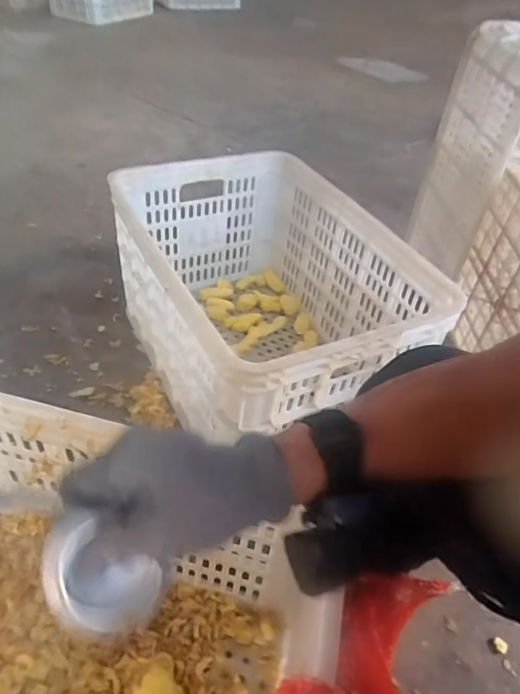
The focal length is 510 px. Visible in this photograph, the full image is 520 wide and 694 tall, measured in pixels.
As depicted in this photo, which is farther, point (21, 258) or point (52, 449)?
point (21, 258)

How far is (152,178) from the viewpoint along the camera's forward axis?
884 mm

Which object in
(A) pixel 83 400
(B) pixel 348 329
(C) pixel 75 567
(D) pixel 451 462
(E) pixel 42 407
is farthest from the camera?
(B) pixel 348 329

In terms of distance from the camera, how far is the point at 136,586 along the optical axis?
0.852 feet

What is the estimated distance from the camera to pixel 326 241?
0.937 metres

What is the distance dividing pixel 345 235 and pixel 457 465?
2.095ft

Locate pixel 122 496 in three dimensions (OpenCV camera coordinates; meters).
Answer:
(-0.067, 0.073, 0.247)

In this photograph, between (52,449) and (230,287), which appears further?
(230,287)

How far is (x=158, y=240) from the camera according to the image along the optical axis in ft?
3.158

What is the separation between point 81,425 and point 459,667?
21.26 inches

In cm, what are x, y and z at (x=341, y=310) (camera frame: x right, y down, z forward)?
(15.3, -6.8, 95.0)

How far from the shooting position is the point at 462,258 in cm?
101.2

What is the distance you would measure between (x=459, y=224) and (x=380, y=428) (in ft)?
2.581

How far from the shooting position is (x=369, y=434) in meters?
0.285

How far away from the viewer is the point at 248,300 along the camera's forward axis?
1.045 m

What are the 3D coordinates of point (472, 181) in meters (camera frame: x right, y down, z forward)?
(0.380, -0.296, 0.911)

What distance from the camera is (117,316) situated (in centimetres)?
101.0

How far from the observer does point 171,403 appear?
0.854 metres

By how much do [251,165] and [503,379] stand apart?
788 millimetres

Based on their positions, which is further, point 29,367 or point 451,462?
point 29,367

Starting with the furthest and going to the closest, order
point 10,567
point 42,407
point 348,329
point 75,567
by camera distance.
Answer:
1. point 348,329
2. point 10,567
3. point 42,407
4. point 75,567

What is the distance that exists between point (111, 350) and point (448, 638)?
2.290 feet

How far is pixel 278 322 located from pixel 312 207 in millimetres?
232
